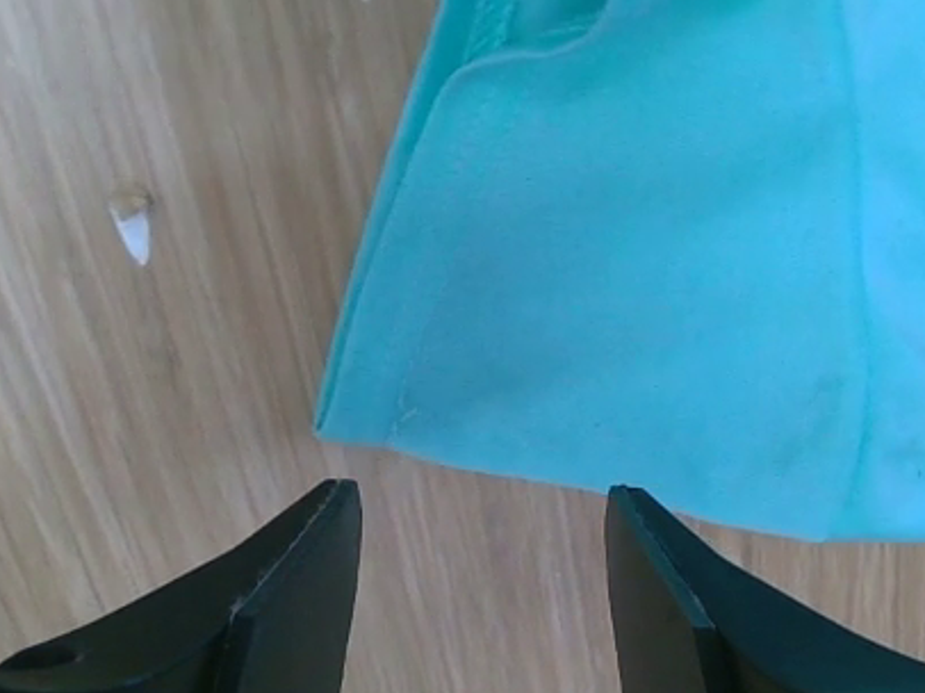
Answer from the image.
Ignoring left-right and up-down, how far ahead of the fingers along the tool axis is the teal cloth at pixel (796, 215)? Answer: 0.08 m
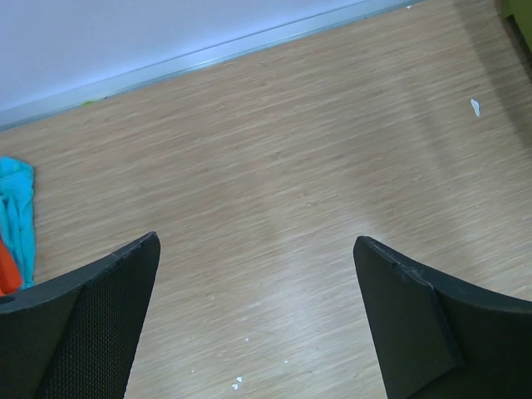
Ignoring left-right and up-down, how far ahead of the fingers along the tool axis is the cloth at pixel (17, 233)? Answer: 0.16 m
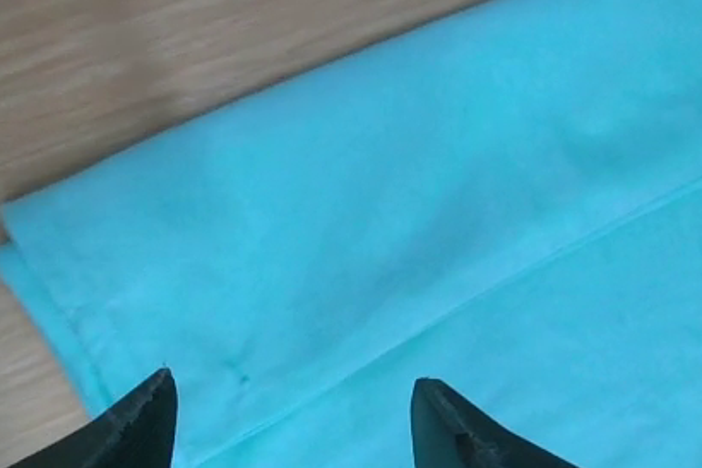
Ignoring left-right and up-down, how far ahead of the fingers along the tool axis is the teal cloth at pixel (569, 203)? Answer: 0.14 m
